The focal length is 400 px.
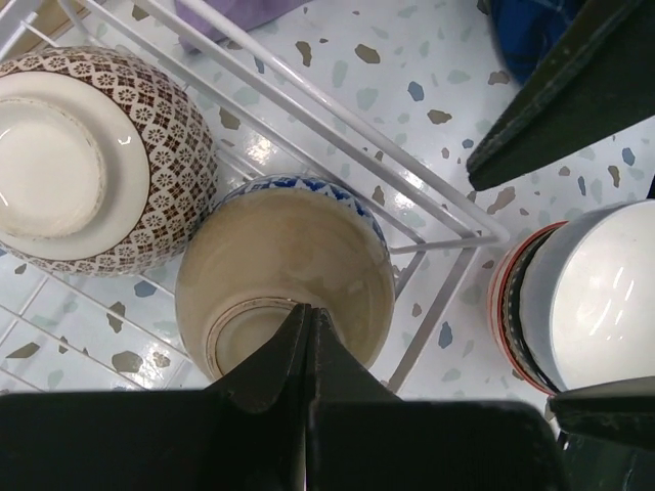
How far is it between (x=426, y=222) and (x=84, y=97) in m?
0.226

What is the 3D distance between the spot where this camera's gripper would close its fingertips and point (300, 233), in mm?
34

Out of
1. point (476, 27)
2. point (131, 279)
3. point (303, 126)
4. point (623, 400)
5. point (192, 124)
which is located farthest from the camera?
point (476, 27)

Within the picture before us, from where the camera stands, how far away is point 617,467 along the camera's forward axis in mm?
320

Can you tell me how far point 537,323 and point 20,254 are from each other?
24.5 cm

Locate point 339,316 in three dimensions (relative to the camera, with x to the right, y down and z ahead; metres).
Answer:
(0.002, 0.026, 0.154)

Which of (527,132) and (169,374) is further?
(169,374)

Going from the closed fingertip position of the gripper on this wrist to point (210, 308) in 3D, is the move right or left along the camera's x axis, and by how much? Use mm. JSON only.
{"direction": "left", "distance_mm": 40}

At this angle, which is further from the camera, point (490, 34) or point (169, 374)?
point (490, 34)

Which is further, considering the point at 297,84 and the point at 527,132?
the point at 297,84

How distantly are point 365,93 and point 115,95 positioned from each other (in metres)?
0.184

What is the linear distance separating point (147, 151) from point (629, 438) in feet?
0.575

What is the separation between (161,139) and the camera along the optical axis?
0.555 feet

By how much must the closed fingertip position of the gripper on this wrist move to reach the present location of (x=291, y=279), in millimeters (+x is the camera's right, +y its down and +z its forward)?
(-8, -13, 1)

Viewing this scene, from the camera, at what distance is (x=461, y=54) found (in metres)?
0.312

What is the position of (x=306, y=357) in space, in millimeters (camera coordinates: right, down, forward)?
(-7, 27, 97)

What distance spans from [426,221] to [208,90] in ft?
0.596

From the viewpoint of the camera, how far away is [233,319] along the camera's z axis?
0.143 metres

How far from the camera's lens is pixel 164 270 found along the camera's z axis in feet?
0.870

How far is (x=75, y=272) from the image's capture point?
0.597 ft

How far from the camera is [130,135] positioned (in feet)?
0.523

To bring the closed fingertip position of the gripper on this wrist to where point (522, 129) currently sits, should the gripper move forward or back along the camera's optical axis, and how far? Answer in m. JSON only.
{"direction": "back", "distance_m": 0.072}

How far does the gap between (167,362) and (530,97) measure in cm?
26.2

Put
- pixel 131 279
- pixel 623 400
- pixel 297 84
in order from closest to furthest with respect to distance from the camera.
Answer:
pixel 623 400 < pixel 297 84 < pixel 131 279

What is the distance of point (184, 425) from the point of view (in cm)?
3.2

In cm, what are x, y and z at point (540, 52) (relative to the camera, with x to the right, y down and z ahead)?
(15.1, -14.3, 28.8)

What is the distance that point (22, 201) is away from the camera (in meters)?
0.150
